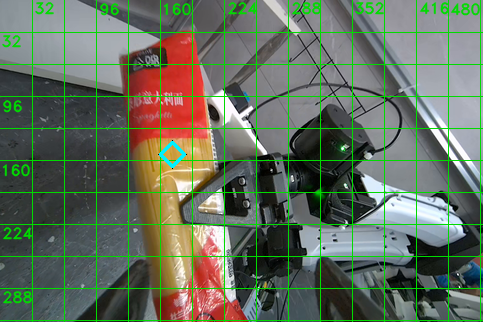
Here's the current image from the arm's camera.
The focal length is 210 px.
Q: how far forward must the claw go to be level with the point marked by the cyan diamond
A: 0.098 m
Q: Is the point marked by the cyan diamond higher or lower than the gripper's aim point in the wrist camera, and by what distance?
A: 0.005 m up
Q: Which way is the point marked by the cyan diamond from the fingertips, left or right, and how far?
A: 0.049 m left
